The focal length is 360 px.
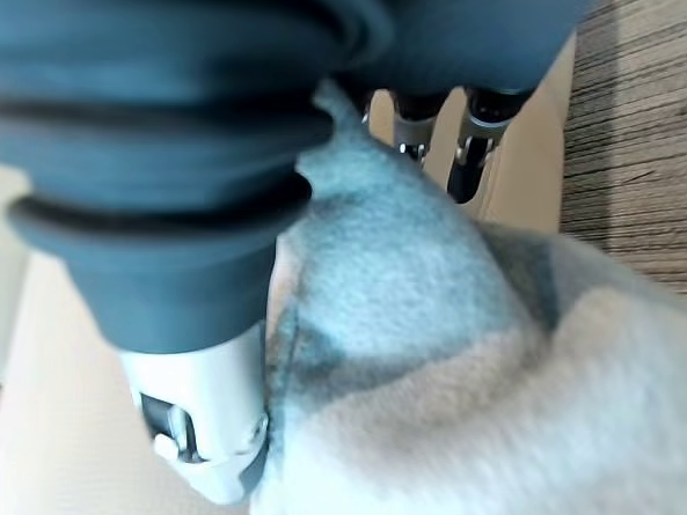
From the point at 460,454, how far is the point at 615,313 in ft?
0.15

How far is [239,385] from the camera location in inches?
2.92

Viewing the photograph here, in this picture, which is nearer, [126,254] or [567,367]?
[126,254]

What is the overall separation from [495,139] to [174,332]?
12.3cm

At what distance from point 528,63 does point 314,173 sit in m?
0.05

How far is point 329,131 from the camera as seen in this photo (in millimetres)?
64

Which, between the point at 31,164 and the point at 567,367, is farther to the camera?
the point at 567,367

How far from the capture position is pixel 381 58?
72 mm

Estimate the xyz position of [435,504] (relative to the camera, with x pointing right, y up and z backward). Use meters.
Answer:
(0.018, -0.049, -0.069)

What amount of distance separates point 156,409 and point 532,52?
0.336 feet

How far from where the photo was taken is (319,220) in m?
0.09

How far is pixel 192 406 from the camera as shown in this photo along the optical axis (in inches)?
2.85

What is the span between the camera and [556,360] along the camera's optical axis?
8.0 centimetres

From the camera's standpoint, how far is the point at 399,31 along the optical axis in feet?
0.21

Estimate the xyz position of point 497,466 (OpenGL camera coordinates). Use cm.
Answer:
(3.1, -4.2, -7.0)

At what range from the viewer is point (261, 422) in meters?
0.08

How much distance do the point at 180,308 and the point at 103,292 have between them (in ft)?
0.04

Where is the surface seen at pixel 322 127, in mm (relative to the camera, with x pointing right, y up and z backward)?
(-3, 21, -62)

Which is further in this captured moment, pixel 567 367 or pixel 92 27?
pixel 567 367

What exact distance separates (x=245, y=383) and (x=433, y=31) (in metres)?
0.08

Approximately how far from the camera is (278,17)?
0.05 meters
